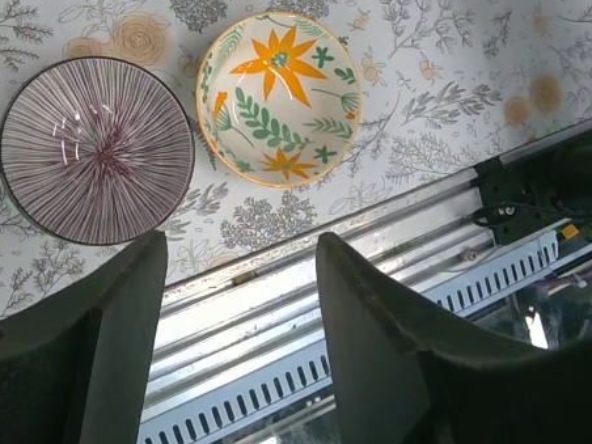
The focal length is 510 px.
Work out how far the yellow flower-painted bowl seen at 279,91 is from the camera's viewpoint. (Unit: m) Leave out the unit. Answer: 0.400
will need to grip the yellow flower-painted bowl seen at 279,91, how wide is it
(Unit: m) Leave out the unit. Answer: 0.122
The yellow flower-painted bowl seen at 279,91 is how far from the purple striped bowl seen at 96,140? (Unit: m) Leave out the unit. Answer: 0.145
